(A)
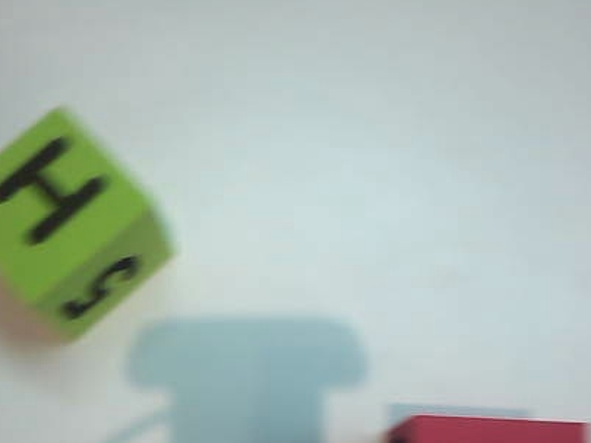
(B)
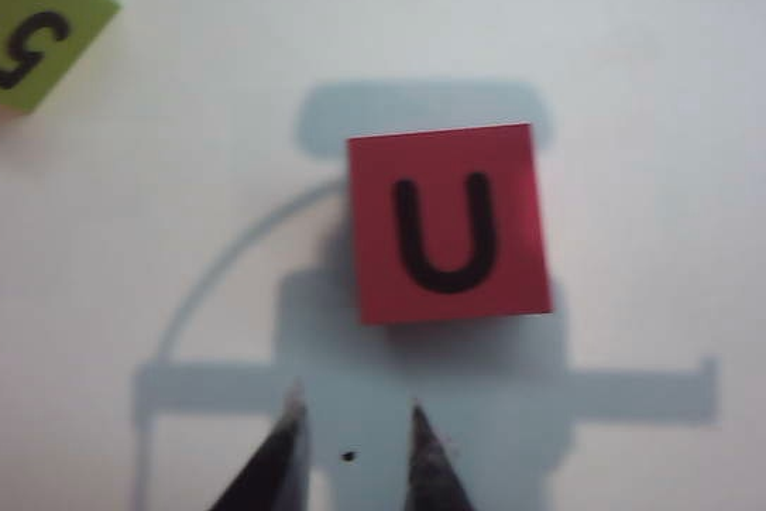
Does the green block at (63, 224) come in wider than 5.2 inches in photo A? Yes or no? No
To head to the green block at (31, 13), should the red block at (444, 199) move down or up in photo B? up
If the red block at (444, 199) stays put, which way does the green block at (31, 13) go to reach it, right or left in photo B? right
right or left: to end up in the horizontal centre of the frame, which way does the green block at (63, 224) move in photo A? right
